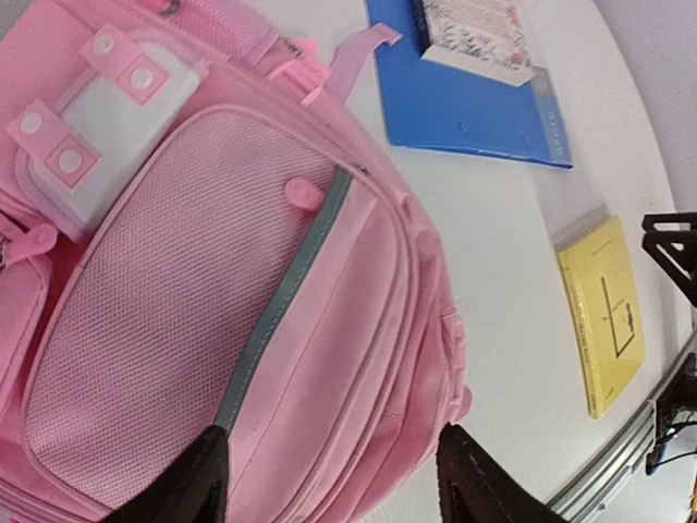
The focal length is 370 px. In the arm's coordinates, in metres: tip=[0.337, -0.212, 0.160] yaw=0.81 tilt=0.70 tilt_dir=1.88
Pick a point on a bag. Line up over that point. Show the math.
Bag: at (251, 283)
Going straight down, the gripper lands at: (281, 391)
Error right in the picture ≈ -0.014 m
Error up in the picture ≈ 0.049 m
Picture right, in the arm's axes = (cos(yaw), sin(yaw)) = (cos(0.81), sin(0.81)) = (0.689, 0.724)
Picture up, in the arm's axes = (-sin(yaw), cos(yaw)) = (-0.724, 0.689)
Move = error right × picture right + error up × picture up = -0.014 × (0.689, 0.724) + 0.049 × (-0.724, 0.689) = (-0.045, 0.024) m
New position = tip + move = (0.337, -0.212) + (-0.045, 0.024) = (0.292, -0.188) m
Distance to move = √((-0.045)² + 0.024²) = 0.051 m
Lined up already (within 0.02 m)? 0.051 ≥ 0.02, so no
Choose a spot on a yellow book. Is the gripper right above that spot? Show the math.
Yellow book: at (596, 264)
Going straight down, the gripper lands at: (281, 391)
Error right in the picture ≈ 0.366 m
Error up in the picture ≈ 0.081 m
Picture right, in the arm's axes = (cos(yaw), sin(yaw)) = (cos(0.81), sin(0.81)) = (0.689, 0.724)
Picture up, in the arm's axes = (-sin(yaw), cos(yaw)) = (-0.724, 0.689)
Move = error right × picture right + error up × picture up = 0.366 × (0.689, 0.724) + 0.081 × (-0.724, 0.689) = (0.194, 0.321) m
New position = tip + move = (0.337, -0.212) + (0.194, 0.321) = (0.531, 0.109) m
Distance to move = √(0.194² + 0.321²) = 0.375 m
Lined up (within 0.02 m)? 0.375 ≥ 0.02, so no
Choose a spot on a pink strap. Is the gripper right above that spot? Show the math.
Pink strap: at (346, 65)
Going straight down, the gripper lands at: (281, 391)
Error right in the picture ≈ 0.065 m
Error up in the picture ≈ 0.242 m
Picture right, in the arm's axes = (cos(yaw), sin(yaw)) = (cos(0.81), sin(0.81)) = (0.689, 0.724)
Picture up, in the arm's axes = (-sin(yaw), cos(yaw)) = (-0.724, 0.689)
Move = error right × picture right + error up × picture up = 0.065 × (0.689, 0.724) + 0.242 × (-0.724, 0.689) = (-0.130, 0.214) m
New position = tip + move = (0.337, -0.212) + (-0.130, 0.214) = (0.207, 0.002) m
Distance to move = √((-0.130)² + 0.214²) = 0.250 m
Lined up (within 0.02 m)? 0.250 ≥ 0.02, so no
